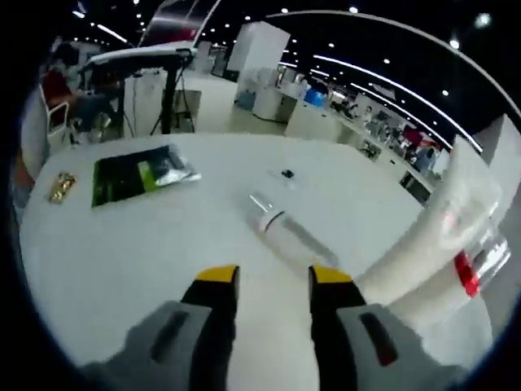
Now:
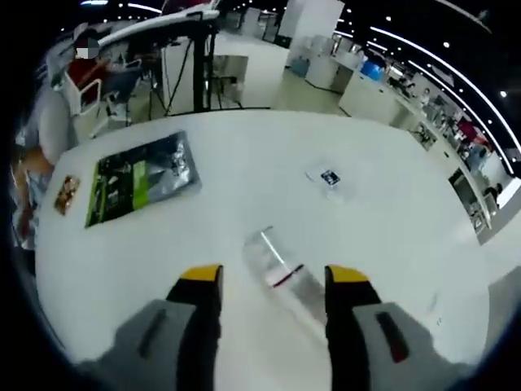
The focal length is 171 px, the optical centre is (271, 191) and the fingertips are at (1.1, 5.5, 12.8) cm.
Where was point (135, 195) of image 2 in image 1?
[144, 182]
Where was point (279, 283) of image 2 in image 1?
[267, 228]
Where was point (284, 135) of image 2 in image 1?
[252, 150]
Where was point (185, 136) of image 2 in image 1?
[176, 147]
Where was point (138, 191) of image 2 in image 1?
[146, 179]
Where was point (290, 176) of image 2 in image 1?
[260, 173]
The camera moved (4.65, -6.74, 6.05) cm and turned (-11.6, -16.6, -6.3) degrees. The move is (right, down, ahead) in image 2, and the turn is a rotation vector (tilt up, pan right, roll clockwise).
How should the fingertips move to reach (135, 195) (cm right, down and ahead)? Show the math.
Same point in image 1: (144, 182)
Lens distortion: too large to triangulate
Depth by eye ≈ 14.0 cm
Right of the camera ≈ -14.6 cm
Down from the camera ≈ 0.5 cm
From the fingertips = (right, down, depth) - fingertips = (-14.6, 0.5, 14.0) - (1.1, 5.5, 12.8) = (-15.7, -5.0, 1.2) cm
If I closed now, would that point be between the fingertips? no
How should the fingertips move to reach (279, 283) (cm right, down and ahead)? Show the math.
Same point in image 1: (267, 228)
Lens distortion: too large to triangulate
Depth by eye ≈ 13.0 cm
Right of the camera ≈ 0.6 cm
Down from the camera ≈ 7.9 cm
From the fingertips = (right, down, depth) - fingertips = (0.6, 7.9, 13.0) - (1.1, 5.5, 12.8) = (-0.5, 2.4, 0.2) cm
If I closed now, would that point be between the fingertips? no
